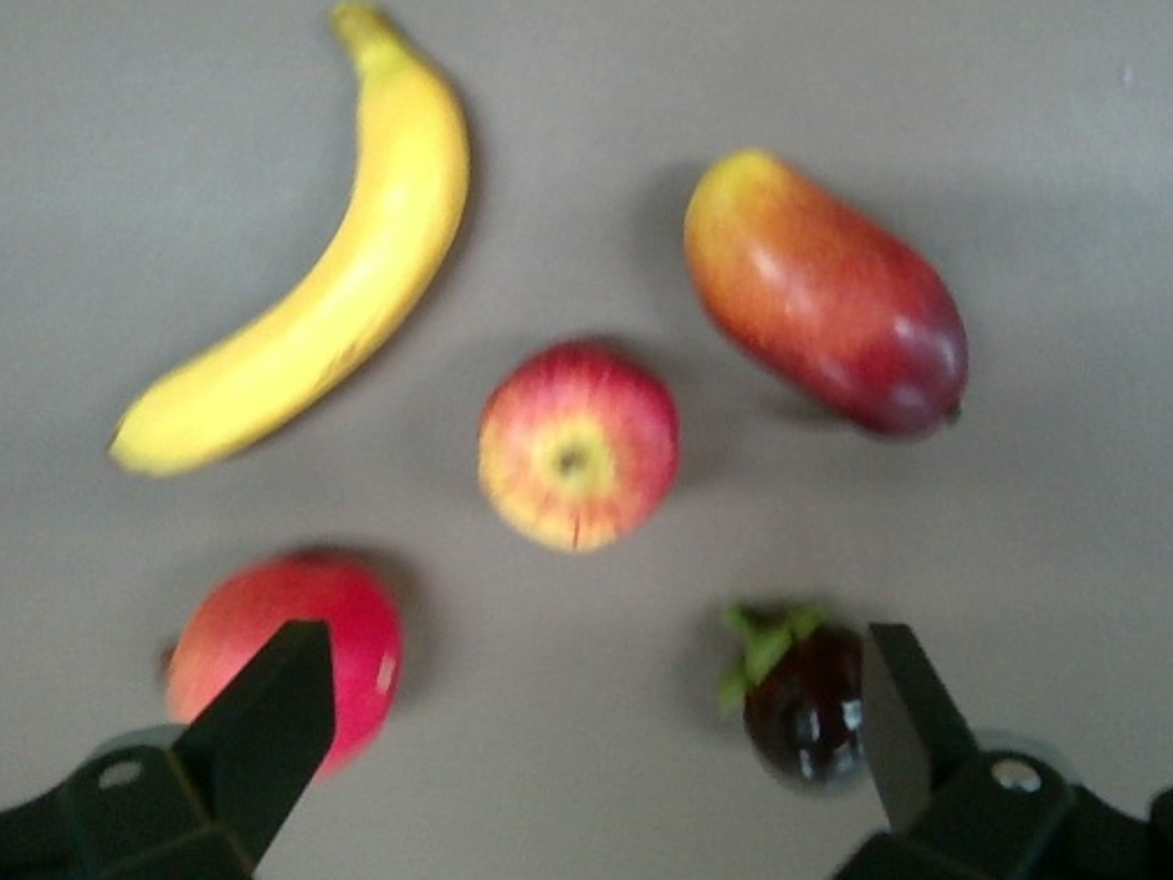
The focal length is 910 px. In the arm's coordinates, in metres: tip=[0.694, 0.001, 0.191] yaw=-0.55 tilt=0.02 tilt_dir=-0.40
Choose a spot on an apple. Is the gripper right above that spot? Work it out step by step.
Apple: at (578, 448)
Spot straight below the gripper: (616, 484)
Error right in the image ~ -0.013 m
Error up in the image ~ 0.013 m
Image right, in the arm's axes = (cos(yaw), sin(yaw)) = (cos(-0.55), sin(-0.55)) = (0.853, -0.523)
Image up, in the arm's axes = (-sin(yaw), cos(yaw)) = (0.523, 0.853)
Move = error right * image right + error up * image up = -0.013 * (0.853, -0.523) + 0.013 * (0.523, 0.853) = (-0.004, 0.018) m
New position = tip + move = (0.694, 0.001) + (-0.004, 0.018) = (0.690, 0.019) m
Length of the move = sqrt((-0.004)**2 + 0.018**2) = 0.018 m
Lined up (within 0.02 m)? 0.018 < 0.02, so yes
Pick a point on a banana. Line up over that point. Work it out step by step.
Banana: at (236, 392)
Spot straight below the gripper: (616, 484)
Error right in the image ~ -0.139 m
Error up in the image ~ 0.029 m
Image right, in the arm's axes = (cos(yaw), sin(yaw)) = (cos(-0.55), sin(-0.55)) = (0.853, -0.523)
Image up, in the arm's axes = (-sin(yaw), cos(yaw)) = (0.523, 0.853)
Move = error right * image right + error up * image up = -0.139 * (0.853, -0.523) + 0.029 * (0.523, 0.853) = (-0.103, 0.097) m
New position = tip + move = (0.694, 0.001) + (-0.103, 0.097) = (0.591, 0.098) m
Length of the move = sqrt((-0.103)**2 + 0.097**2) = 0.141 m
Already lined up (within 0.02 m)? 0.141 >= 0.02, so no
